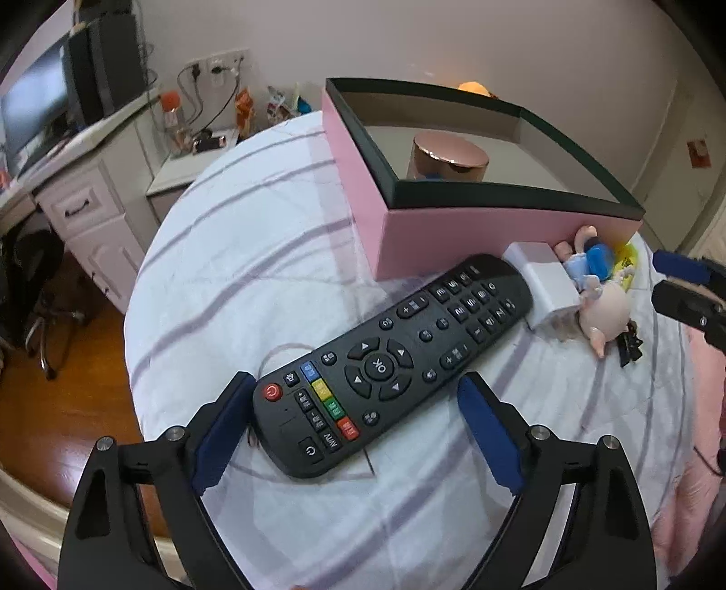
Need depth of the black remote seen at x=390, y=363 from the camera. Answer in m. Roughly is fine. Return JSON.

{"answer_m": 0.11}

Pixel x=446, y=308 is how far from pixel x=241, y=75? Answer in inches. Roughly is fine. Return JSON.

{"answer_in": 45}

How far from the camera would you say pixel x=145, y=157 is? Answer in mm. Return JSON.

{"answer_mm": 633}

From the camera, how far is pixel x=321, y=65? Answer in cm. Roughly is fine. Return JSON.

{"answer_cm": 78}

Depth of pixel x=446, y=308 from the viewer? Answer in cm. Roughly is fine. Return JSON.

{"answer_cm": 12}

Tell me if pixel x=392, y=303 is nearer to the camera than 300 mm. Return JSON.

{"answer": true}

